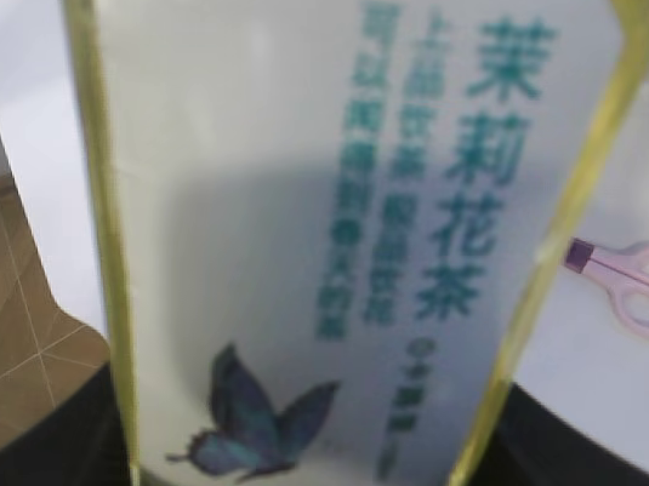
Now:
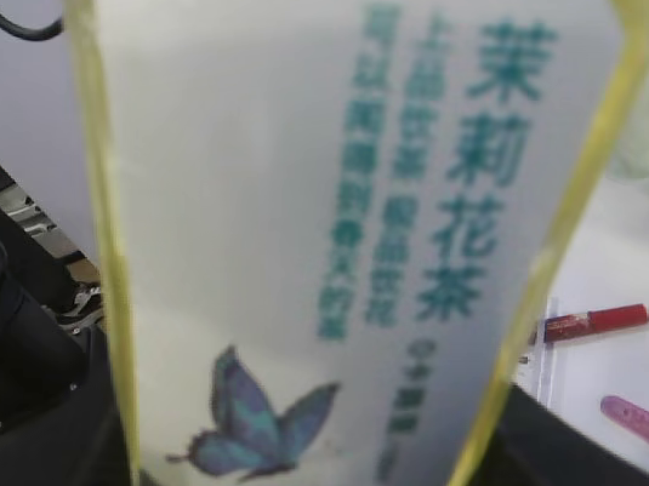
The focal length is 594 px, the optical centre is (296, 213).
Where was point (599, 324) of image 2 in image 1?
hidden
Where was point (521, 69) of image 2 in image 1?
moved
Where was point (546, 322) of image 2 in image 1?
hidden
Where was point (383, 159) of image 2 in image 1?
moved
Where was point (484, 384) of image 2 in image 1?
on the gripper
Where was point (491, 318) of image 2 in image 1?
moved
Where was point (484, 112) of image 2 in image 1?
moved
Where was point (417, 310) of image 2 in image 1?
moved
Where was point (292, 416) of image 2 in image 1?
moved
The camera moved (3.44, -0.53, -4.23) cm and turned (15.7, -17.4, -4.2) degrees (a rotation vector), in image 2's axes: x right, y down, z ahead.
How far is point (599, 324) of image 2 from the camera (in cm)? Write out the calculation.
Match in image 1: hidden, so can't triangulate
Depth by eye ≈ 38.2 cm
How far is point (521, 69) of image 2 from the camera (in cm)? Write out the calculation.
Match in image 1: it moved, so can't triangulate
Depth by eye ≈ 4.6 cm
